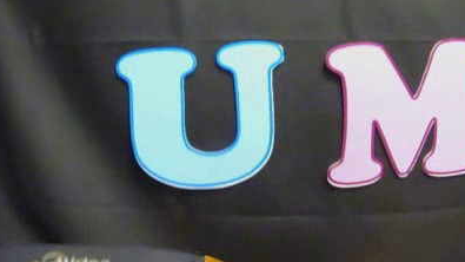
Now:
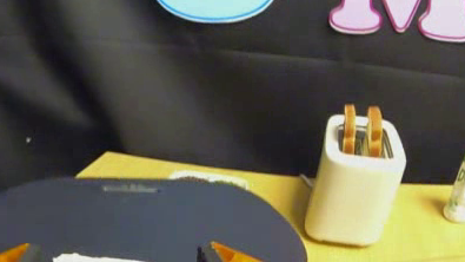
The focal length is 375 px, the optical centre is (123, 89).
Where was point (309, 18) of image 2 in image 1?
[304, 175]
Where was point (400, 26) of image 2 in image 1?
[403, 171]
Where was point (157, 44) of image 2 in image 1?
[140, 208]
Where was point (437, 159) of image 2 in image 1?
out of view
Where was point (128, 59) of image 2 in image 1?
[110, 226]
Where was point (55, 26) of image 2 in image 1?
[31, 185]
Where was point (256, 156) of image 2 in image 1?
out of view
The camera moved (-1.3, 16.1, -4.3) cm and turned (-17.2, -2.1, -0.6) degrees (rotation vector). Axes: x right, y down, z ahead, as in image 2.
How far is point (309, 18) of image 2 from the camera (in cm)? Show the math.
Match in image 1: (304, 175)
Lens distortion: too large to triangulate
Depth: about 69.0 cm
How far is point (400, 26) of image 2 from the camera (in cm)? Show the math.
Match in image 1: (403, 171)
Lens distortion: too large to triangulate
Depth: about 62.2 cm
